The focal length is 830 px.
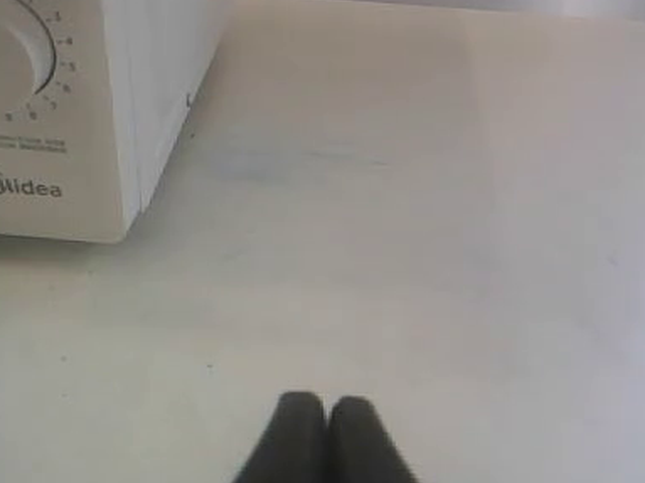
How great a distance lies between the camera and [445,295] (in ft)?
1.24

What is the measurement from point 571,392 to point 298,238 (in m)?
0.15

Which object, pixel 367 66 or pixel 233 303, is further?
pixel 367 66

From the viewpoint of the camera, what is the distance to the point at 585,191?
457 mm

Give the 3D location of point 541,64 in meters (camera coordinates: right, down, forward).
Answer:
(0.157, -0.127, 0.595)

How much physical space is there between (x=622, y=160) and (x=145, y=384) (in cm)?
30.8

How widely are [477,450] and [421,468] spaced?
2.3cm

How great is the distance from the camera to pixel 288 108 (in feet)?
1.74

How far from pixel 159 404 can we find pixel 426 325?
119 millimetres

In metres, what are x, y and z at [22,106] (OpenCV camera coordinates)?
(-0.123, -0.055, 0.342)

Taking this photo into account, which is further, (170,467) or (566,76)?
(566,76)

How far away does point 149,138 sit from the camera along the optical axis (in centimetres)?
41.1

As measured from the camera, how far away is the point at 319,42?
0.62m

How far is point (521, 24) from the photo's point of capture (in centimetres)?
66.2

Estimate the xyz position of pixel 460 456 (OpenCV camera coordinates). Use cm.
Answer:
(5.0, 7.8, 30.3)

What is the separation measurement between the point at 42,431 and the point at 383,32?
0.43 m

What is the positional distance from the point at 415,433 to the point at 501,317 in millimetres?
80

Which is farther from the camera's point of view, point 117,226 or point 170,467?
point 117,226

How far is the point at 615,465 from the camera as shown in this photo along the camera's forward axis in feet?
0.99

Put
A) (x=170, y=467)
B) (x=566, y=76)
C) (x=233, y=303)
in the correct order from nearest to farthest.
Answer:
(x=170, y=467), (x=233, y=303), (x=566, y=76)

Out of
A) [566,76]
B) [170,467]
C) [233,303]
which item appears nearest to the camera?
[170,467]

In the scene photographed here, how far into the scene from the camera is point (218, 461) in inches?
11.74

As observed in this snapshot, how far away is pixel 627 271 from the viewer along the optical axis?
1.300ft
